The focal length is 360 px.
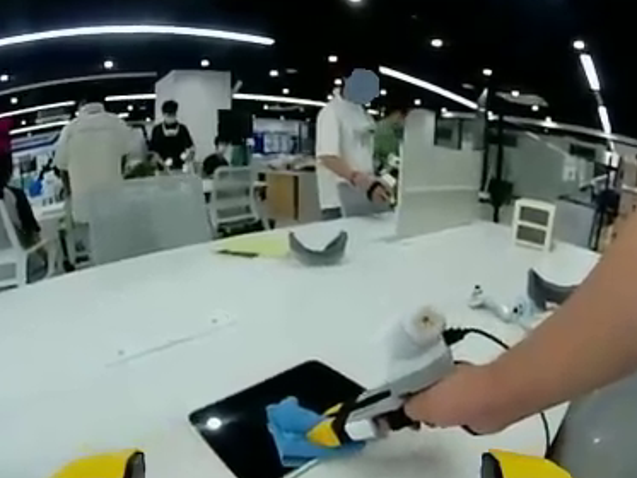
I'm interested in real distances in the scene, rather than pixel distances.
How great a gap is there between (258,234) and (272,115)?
5003 millimetres

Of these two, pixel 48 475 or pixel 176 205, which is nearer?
pixel 48 475

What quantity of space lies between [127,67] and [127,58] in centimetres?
30.1

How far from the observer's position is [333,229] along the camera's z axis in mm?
1522

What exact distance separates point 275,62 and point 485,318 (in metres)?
6.002

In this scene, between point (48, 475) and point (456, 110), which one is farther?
point (456, 110)

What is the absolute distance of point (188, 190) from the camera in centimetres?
131.4

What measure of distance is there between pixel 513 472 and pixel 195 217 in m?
1.361

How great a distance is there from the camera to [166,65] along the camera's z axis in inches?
202.39

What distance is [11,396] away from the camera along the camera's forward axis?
382mm

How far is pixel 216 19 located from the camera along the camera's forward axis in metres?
3.966

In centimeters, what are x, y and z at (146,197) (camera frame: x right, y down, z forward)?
(-61.1, -16.7, 119.2)

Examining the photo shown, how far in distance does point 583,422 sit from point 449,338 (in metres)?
0.321

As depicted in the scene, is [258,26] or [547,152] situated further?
[547,152]

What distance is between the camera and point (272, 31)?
445.5 centimetres

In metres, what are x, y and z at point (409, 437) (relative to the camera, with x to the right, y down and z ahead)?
(0.116, 0.242, 0.391)

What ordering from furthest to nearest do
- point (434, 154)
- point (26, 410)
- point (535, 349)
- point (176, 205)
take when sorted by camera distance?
point (434, 154) > point (176, 205) > point (26, 410) > point (535, 349)

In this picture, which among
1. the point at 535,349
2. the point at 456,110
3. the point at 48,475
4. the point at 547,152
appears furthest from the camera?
the point at 456,110

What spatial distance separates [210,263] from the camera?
1037 mm

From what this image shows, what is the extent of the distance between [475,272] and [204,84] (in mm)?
5734

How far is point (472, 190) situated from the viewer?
5.794 ft

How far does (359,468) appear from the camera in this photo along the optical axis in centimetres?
34.4

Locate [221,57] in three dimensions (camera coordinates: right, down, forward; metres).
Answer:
(-1.540, -3.057, 5.306)
